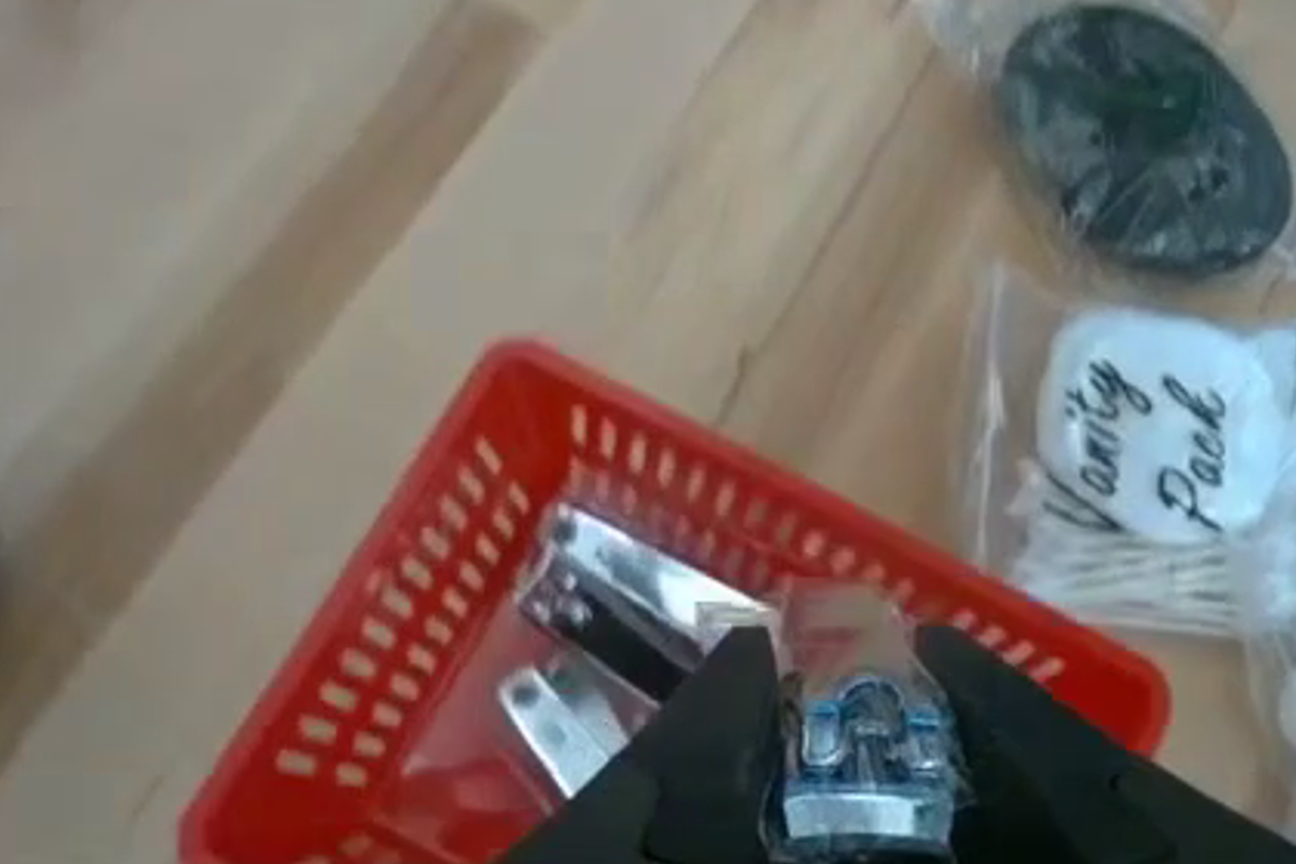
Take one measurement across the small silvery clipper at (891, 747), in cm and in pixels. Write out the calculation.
True size: about 1.4 cm
Endpoints: (786, 743), (959, 751)
Apparent size = sqrt((959 - 786)^2 + (751 - 743)^2) = 173 px
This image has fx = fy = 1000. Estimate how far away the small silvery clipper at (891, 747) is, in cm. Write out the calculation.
Distance from the camera = focal length * true size / apparent size = 1000 * 1.4 / 173 = 8.1 cm
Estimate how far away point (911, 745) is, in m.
0.082
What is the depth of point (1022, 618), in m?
0.199
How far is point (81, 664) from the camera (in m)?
0.227
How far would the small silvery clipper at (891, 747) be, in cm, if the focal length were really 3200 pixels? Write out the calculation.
Distance from the camera = focal length * true size / apparent size = 3200 * 1.4 / 173 = 25.9 cm
